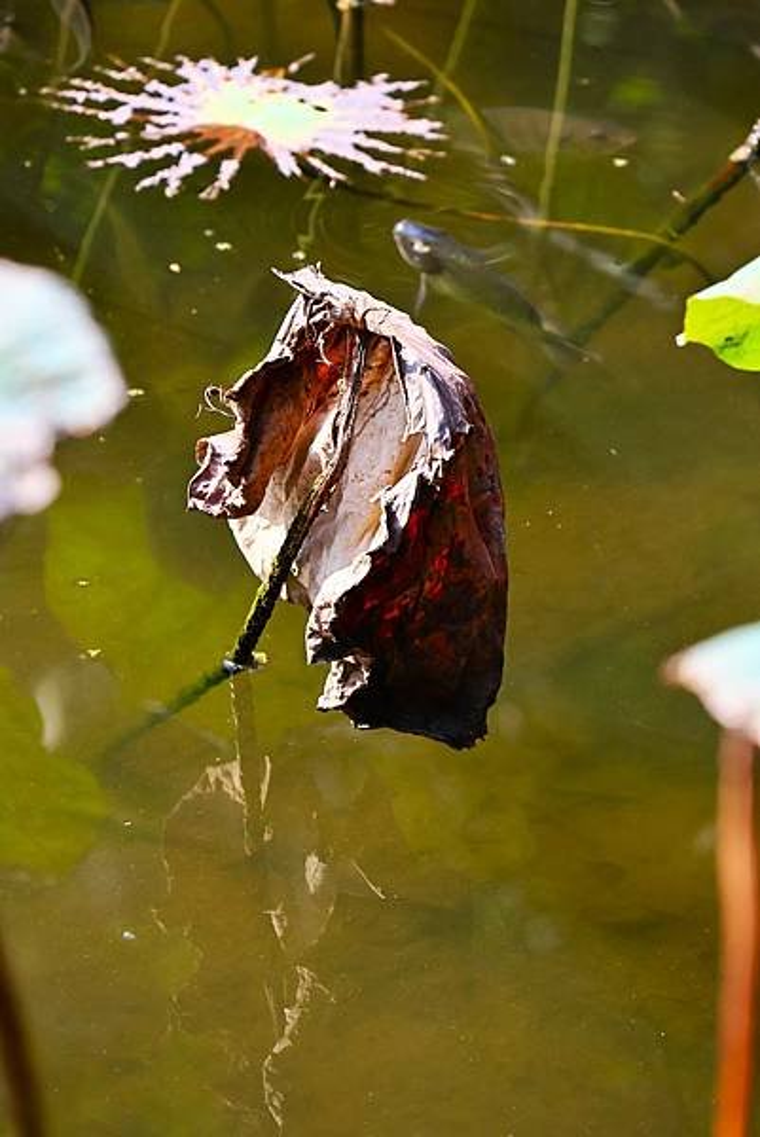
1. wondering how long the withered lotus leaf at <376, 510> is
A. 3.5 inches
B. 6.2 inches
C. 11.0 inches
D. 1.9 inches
C. 11.0 inches
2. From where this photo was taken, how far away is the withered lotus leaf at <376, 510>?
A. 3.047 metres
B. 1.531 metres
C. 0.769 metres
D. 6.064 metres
B. 1.531 metres
